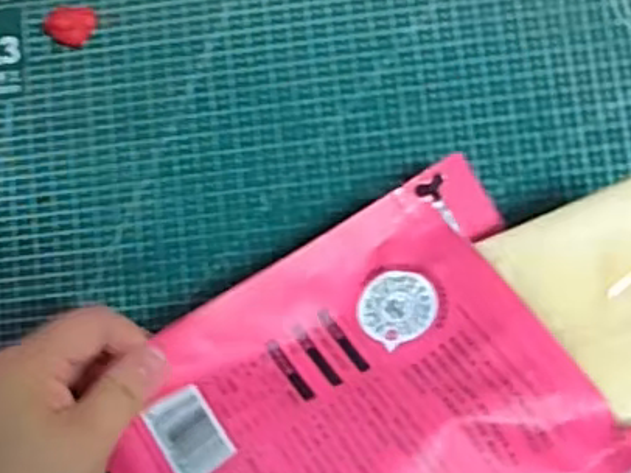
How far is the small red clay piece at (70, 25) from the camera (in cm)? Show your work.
Edge pixels: (43, 27), (97, 27)
True span ~ 2.7 cm
Apparent span = 97 - 43 = 54 px
Focal length ~ 890 px
Distance = focal length * true span / apparent span = 890 * 2.7 / 54 = 44.5 cm
